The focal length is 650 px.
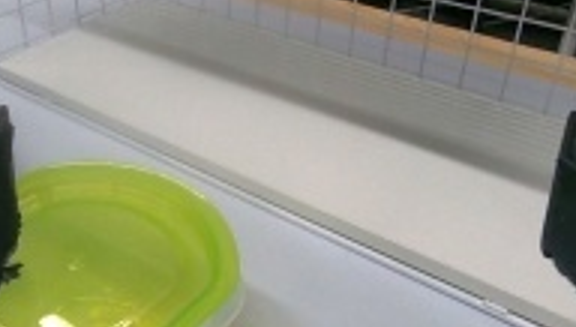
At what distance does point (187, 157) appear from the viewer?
13.88 inches

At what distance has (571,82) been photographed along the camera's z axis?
459 millimetres

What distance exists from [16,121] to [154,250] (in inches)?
8.31

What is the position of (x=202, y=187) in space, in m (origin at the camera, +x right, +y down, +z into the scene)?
(-0.047, 0.012, 0.347)

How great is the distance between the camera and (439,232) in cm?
31.0

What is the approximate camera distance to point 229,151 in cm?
35.2

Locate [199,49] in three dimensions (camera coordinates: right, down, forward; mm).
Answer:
(-63, -80, 447)

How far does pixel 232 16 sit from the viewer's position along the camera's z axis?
20.16 inches

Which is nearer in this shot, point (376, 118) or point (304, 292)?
point (304, 292)

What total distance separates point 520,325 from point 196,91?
0.725 feet

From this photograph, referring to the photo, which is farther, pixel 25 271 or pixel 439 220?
pixel 439 220

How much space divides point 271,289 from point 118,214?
84 millimetres

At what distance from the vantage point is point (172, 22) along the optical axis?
48.2cm

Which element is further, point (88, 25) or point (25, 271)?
point (88, 25)

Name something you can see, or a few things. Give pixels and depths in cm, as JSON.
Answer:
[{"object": "tub", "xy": [97, 280], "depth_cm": 21.4}]

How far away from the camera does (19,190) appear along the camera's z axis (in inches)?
9.38

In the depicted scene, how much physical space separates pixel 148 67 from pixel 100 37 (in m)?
0.061

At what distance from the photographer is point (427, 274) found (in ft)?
0.991
